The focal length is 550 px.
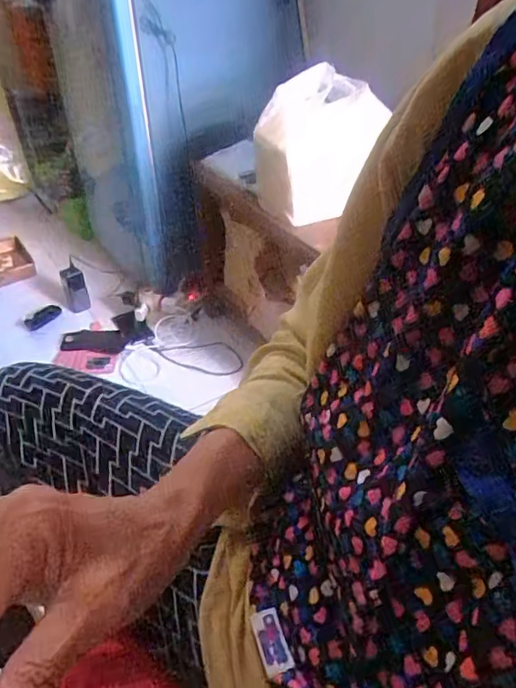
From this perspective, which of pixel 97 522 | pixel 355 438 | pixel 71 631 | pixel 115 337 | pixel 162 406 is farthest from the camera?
pixel 115 337

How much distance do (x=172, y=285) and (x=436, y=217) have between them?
1.722 metres

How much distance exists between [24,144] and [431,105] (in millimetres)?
2116

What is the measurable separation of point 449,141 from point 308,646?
247 mm

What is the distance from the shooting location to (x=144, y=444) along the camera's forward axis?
1.537 feet

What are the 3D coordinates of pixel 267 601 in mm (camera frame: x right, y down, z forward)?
(5, 145, 306)

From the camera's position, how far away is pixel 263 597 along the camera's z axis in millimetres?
309

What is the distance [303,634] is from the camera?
0.276 m

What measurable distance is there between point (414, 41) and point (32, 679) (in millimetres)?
1301

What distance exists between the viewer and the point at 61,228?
2.279 m

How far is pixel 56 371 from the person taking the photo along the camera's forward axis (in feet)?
1.760

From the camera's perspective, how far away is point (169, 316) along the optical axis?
61.38 inches

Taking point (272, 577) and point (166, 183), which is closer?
point (272, 577)

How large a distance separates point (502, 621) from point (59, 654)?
0.145 meters

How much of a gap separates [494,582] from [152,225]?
169.6 centimetres

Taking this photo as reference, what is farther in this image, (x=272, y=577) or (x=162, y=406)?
(x=162, y=406)

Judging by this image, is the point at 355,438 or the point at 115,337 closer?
the point at 355,438

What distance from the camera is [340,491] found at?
25.8cm

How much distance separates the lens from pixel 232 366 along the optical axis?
4.851 ft

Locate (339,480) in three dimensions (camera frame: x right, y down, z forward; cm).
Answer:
(3.9, 6.6, 26.3)

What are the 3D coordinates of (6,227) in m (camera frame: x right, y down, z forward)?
(-0.990, -0.459, 2.145)

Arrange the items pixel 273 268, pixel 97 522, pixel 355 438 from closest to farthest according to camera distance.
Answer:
pixel 97 522
pixel 355 438
pixel 273 268

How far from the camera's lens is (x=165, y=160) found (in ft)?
4.922
